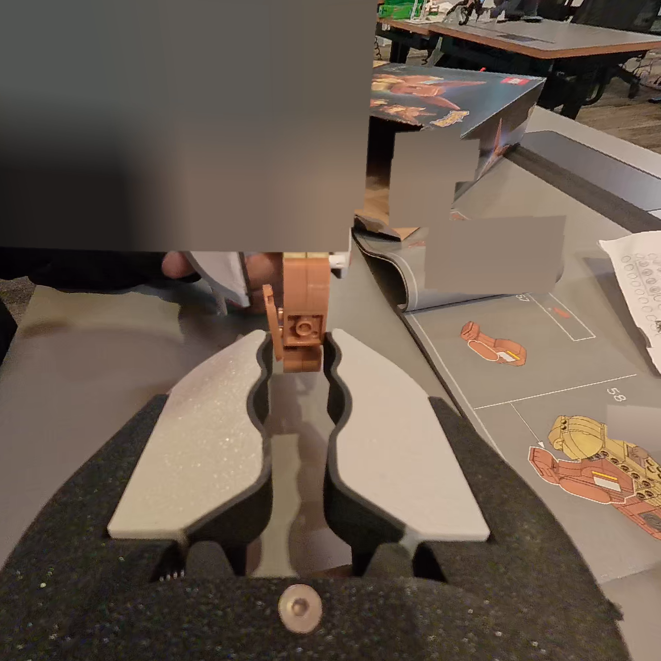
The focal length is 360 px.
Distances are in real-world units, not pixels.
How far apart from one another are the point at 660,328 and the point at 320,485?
0.891ft

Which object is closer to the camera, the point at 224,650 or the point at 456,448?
the point at 224,650

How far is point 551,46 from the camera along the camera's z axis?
2029 millimetres

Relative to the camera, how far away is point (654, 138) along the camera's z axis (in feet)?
10.460

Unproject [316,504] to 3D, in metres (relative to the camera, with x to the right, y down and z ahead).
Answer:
(-0.008, 0.093, 0.181)

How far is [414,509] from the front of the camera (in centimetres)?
6.6

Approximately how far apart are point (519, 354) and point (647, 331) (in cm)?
10.0

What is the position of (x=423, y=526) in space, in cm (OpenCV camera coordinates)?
(1.6, 3.6, 6.3)

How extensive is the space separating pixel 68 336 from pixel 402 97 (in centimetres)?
44.8

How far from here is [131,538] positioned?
0.056 metres

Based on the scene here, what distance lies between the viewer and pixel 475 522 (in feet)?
0.213

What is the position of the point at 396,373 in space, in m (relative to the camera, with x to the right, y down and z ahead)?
(0.018, 0.014, 0.105)

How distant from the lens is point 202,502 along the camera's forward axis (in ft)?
0.206

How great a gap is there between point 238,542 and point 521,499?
0.186 feet

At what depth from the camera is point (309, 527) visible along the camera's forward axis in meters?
0.173

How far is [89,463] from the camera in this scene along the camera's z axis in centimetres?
6.8

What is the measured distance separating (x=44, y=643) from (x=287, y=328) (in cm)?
10.6

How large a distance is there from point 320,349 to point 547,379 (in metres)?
0.177

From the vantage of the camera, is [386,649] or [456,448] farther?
[456,448]

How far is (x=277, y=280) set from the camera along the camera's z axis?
23.3 centimetres
